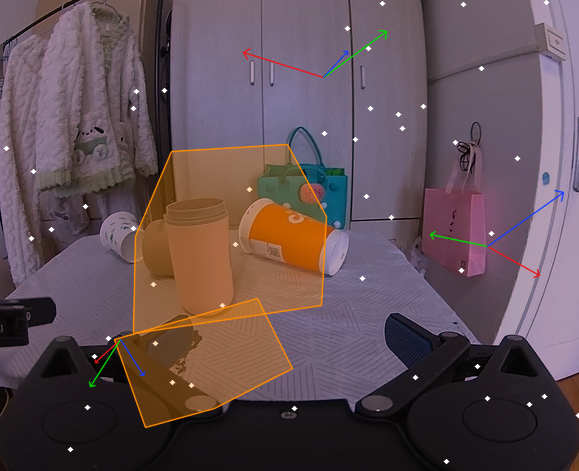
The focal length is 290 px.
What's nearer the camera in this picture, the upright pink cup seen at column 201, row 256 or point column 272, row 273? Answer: The upright pink cup seen at column 201, row 256
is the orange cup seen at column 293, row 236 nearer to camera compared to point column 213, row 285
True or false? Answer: False
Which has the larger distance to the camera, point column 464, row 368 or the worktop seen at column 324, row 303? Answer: The worktop seen at column 324, row 303
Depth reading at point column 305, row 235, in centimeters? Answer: 38.3 cm
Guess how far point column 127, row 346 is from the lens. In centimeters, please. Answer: 7.3 cm
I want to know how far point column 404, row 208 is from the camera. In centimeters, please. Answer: 125.5 cm
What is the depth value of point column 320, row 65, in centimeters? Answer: 101.7 cm
